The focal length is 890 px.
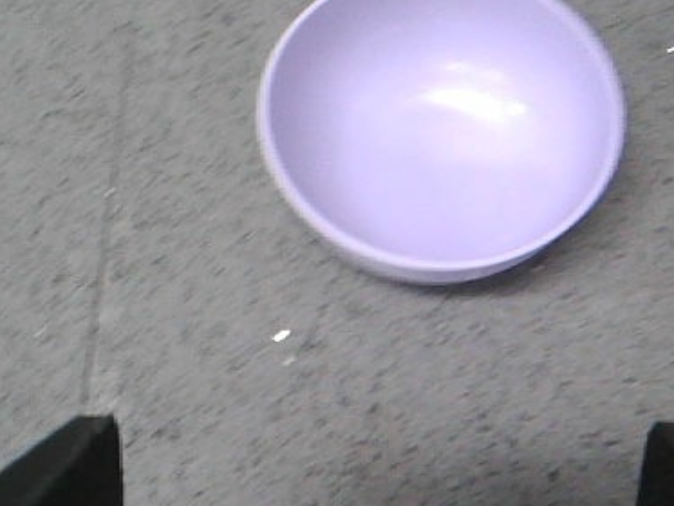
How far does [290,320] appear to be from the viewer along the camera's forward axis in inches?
13.84

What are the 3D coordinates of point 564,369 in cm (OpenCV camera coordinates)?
(8.8, 4.5, 34.1)

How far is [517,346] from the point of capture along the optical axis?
345 mm

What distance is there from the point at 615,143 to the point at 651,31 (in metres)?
0.12

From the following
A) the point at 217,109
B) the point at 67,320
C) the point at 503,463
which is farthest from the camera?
the point at 217,109

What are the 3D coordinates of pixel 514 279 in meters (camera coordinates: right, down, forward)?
(0.071, 0.011, 0.357)

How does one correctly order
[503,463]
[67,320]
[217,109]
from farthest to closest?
[217,109] → [67,320] → [503,463]

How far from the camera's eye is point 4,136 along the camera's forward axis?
0.39 m

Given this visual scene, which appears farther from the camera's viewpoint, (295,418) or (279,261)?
(279,261)

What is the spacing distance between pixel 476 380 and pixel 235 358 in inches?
3.63

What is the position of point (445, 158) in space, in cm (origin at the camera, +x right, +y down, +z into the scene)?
(4.5, -3.9, 37.0)

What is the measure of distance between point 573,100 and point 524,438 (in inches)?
5.19

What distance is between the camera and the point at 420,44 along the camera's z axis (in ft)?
1.22

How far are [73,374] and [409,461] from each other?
0.428 ft

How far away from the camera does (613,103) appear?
1.065 ft

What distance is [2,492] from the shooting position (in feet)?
0.31

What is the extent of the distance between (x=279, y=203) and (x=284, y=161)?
0.05 m

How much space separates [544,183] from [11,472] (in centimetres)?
28.1

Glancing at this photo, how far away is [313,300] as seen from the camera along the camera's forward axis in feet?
1.16

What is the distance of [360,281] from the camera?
357mm

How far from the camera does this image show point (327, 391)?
33.9 cm

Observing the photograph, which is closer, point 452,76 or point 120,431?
point 120,431

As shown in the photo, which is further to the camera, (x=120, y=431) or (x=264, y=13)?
(x=264, y=13)
